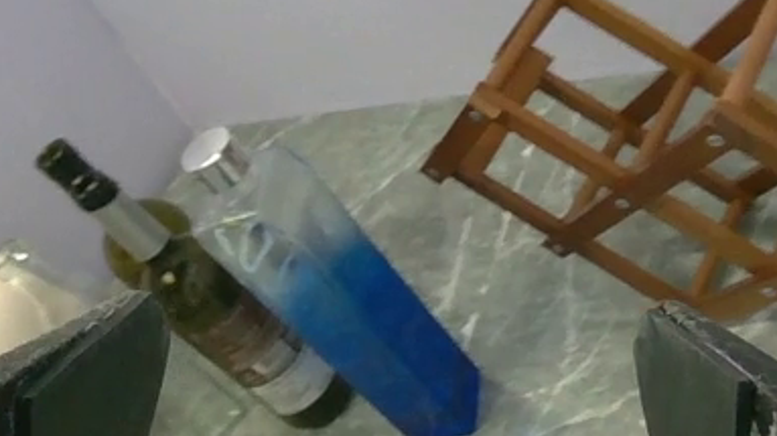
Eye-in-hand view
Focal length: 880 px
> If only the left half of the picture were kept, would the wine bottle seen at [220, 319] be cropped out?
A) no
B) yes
A) no
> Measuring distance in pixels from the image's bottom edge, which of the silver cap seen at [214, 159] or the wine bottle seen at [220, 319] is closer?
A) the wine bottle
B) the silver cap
A) the wine bottle
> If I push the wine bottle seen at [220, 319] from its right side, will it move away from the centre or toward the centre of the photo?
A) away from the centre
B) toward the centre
A) away from the centre
